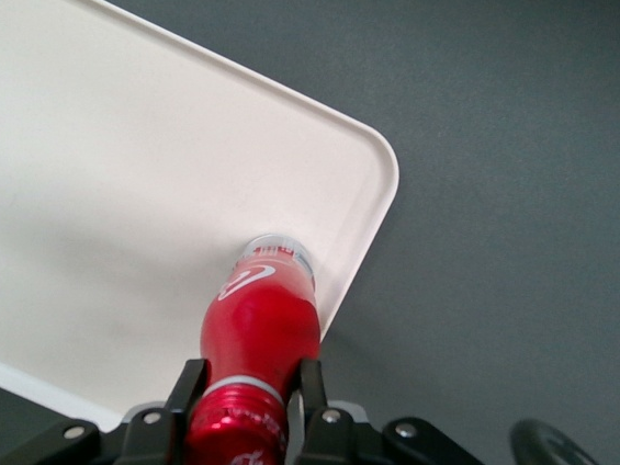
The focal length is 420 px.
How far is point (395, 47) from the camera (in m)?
0.269
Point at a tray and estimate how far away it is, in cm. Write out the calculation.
Position in the image: (104, 160)
Edges: (15, 392), (181, 39)
Size in pixels = √((181 - 15)² + (392 - 39)²) = 390 px
Physical size ≈ 27.2 cm
Distance from the camera = focal length · physical size / size in pixels = 420 · 27.2 / 390 = 29.3 cm
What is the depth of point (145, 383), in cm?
30.0
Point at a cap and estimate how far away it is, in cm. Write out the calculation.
Position in the image: (238, 428)
Edges: (184, 441), (285, 441)
Size in pixels = 285 - 184 = 101 px
Physical size ≈ 2.8 cm
Distance from the camera = focal length · physical size / size in pixels = 420 · 2.8 / 101 = 11.6 cm
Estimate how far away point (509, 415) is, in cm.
30.4
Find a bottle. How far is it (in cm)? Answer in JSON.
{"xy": [260, 329], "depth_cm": 15.4}
